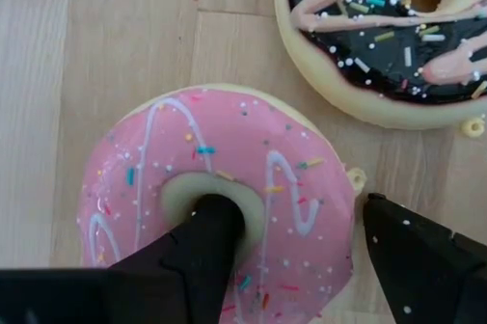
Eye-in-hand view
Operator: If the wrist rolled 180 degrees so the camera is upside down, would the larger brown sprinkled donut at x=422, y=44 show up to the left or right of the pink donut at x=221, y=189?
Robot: Left
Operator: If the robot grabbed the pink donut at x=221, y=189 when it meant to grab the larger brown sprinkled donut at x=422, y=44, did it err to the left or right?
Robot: Left
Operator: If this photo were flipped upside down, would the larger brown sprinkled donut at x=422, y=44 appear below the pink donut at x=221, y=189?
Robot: Yes
